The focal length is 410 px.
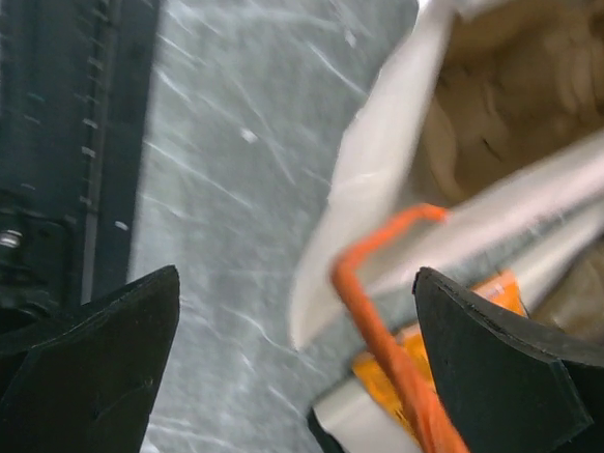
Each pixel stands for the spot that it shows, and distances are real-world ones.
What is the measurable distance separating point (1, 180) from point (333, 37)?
0.864 feet

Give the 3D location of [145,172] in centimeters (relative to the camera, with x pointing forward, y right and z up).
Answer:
(31.3, -12.0, 4.1)

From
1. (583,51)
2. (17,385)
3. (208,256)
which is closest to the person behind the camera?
(17,385)

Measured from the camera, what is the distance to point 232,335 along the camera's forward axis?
37.4 centimetres

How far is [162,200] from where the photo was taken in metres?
0.323

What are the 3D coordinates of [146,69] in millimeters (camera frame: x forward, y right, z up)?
(293, -111, 112)

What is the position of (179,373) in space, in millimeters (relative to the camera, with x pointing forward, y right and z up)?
(378, -113, -136)

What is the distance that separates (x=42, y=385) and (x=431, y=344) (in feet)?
0.338

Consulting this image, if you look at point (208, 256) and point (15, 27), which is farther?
point (208, 256)

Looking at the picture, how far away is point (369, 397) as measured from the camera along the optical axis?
0.388 m

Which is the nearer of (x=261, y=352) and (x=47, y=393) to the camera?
(x=47, y=393)

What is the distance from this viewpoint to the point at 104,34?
280mm

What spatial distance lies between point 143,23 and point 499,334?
11.74 inches

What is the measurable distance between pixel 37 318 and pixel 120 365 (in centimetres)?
26.7

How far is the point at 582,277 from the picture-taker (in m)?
0.370

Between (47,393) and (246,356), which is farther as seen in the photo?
(246,356)

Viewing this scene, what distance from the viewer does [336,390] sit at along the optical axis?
0.406m

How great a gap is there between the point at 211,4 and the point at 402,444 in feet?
1.421

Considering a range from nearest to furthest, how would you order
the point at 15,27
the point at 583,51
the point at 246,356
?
1. the point at 583,51
2. the point at 15,27
3. the point at 246,356

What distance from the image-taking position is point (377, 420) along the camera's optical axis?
399mm

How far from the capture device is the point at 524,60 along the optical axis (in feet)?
0.762

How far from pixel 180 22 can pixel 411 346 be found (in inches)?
12.68

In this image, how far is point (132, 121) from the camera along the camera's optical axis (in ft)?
0.992
